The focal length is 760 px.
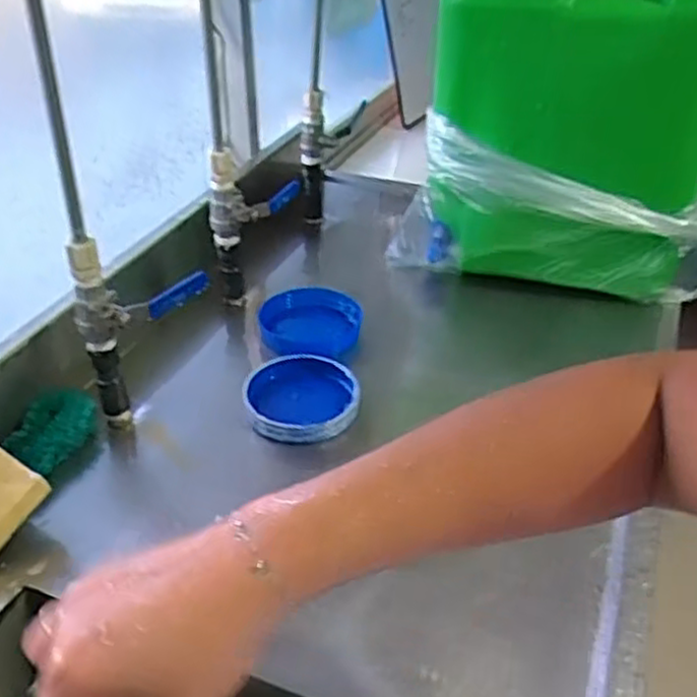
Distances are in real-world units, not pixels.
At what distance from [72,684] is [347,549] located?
0.12 metres

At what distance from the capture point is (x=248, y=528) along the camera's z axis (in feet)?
1.06

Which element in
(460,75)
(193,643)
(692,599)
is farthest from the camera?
(692,599)

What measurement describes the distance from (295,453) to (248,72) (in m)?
0.62

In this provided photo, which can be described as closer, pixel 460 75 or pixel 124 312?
pixel 124 312

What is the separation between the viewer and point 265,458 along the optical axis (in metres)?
0.76

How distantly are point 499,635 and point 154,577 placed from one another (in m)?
0.38

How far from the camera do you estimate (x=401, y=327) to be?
1047mm

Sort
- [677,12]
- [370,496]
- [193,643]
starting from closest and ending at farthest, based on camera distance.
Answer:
[193,643] < [370,496] < [677,12]

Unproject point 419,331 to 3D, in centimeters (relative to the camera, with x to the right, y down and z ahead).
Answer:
(9.5, -2.3, 102.6)

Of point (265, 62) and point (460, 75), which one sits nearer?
point (460, 75)

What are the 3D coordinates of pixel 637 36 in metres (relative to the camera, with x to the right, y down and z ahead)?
(0.323, -0.349, 0.852)

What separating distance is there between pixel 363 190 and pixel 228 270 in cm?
43.9

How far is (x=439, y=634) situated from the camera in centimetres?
60.2

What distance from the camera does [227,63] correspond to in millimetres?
1093

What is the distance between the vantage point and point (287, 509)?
12.89 inches

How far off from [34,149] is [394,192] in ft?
2.08

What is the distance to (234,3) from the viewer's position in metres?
1.13

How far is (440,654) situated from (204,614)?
1.123 feet

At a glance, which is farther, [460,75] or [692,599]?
[692,599]

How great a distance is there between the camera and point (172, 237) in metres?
0.95

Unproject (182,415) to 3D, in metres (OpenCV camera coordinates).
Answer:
(-0.222, 0.089, 1.020)

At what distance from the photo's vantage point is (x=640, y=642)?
584 mm
